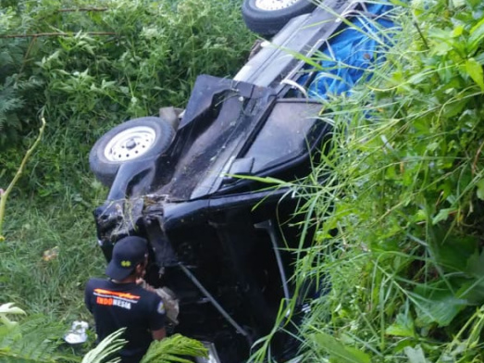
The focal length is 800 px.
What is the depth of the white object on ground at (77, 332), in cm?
528.9
